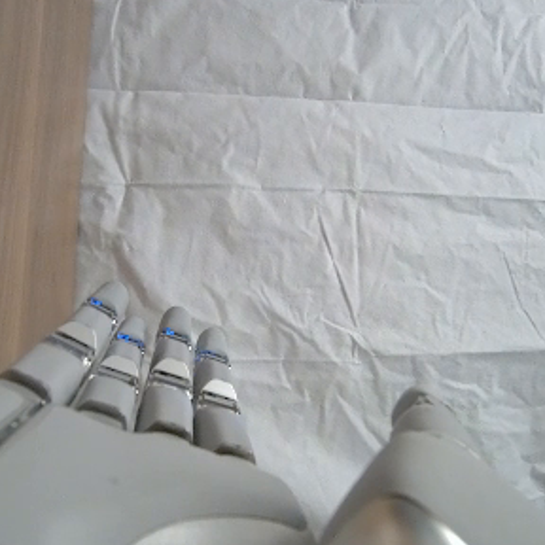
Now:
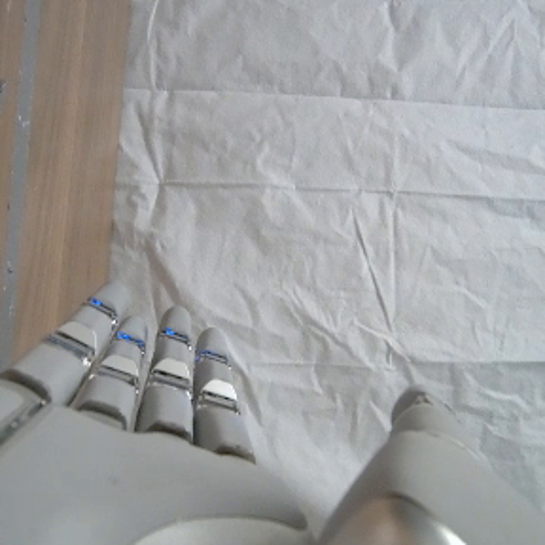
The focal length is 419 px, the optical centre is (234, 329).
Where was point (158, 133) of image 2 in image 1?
[123, 134]
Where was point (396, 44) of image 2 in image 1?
[356, 46]
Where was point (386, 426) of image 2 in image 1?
[353, 418]
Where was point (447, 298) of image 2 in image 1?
[409, 293]
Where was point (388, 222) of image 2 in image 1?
[352, 220]
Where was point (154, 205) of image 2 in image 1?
[120, 206]
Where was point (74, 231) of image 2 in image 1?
[37, 235]
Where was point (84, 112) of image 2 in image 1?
[44, 115]
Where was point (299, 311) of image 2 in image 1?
[267, 308]
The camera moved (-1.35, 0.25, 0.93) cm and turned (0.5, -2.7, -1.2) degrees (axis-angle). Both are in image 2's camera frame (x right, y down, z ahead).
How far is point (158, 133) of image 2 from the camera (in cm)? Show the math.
Same point in image 1: (123, 134)
Lens distortion: small, but non-square pixels can throw off triangulation
Depth ≈ 51.4 cm
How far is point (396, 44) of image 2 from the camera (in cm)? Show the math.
Same point in image 1: (356, 46)
Lens distortion: small, but non-square pixels can throw off triangulation
Depth ≈ 53.9 cm
